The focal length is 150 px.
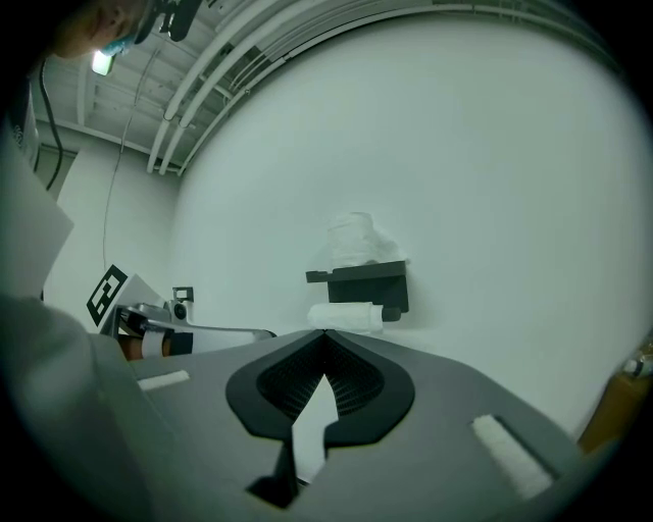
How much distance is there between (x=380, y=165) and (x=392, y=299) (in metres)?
0.284

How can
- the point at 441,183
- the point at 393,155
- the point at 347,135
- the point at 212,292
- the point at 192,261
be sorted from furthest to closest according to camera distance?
the point at 192,261, the point at 212,292, the point at 347,135, the point at 393,155, the point at 441,183

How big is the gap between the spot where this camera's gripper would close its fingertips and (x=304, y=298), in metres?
0.272

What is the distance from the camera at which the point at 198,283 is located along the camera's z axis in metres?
0.708

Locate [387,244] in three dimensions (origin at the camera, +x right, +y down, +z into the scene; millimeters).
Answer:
(115, -25, 284)

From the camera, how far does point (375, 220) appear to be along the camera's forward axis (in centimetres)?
29.9

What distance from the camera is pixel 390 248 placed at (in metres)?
0.281

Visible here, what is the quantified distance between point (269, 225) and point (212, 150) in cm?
111.9

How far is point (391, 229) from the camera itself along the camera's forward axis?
0.932 ft

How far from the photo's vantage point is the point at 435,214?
9.71 inches

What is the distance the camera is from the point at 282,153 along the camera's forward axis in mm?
458

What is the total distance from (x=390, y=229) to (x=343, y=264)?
12.7 cm

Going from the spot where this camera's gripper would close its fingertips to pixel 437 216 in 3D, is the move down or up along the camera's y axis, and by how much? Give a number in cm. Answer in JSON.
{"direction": "up", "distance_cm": 12.8}

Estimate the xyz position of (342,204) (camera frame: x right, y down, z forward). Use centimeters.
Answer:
(3.4, -12.0, 33.8)

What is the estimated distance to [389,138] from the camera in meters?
0.293

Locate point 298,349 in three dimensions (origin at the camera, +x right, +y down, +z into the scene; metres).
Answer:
(-0.015, 0.048, 0.072)

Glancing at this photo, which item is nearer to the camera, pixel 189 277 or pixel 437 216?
pixel 437 216

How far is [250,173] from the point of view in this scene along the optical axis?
53.6 cm

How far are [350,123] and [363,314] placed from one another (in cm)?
47.1

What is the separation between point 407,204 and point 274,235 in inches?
13.79

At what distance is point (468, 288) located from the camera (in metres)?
0.211

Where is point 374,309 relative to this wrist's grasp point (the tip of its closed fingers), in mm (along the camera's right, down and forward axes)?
(74, 21, 98)

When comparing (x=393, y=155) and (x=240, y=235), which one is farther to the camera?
(x=240, y=235)

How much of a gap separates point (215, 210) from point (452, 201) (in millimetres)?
910

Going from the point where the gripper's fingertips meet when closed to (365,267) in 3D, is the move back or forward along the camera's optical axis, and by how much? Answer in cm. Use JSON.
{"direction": "forward", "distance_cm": 10.8}

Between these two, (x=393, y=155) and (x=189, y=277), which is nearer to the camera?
(x=393, y=155)

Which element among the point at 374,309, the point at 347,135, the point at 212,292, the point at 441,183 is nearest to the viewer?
the point at 374,309
